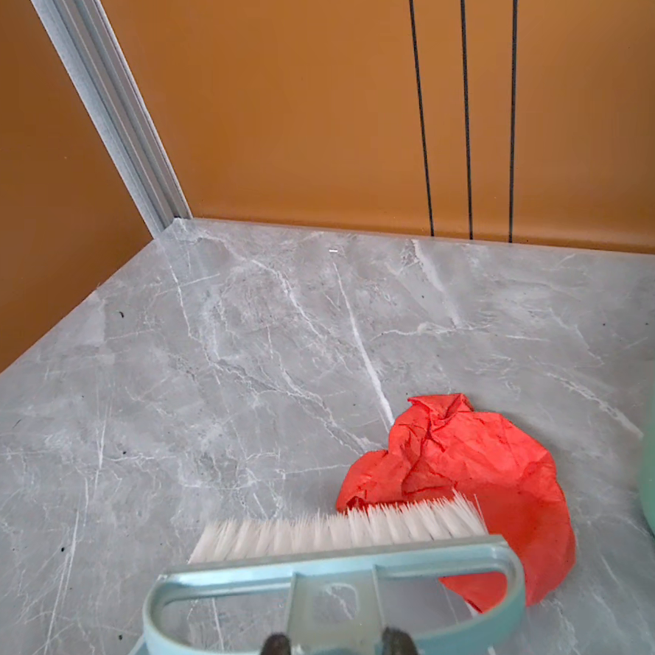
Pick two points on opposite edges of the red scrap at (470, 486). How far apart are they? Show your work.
True size ≈ 9.4 cm
Edge pixels: (388, 446), (575, 538)
Size in pixels = √((575 − 388)² + (538 − 446)²) = 208 px
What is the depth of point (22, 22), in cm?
46.5
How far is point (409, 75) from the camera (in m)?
0.392
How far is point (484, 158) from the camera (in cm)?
40.8
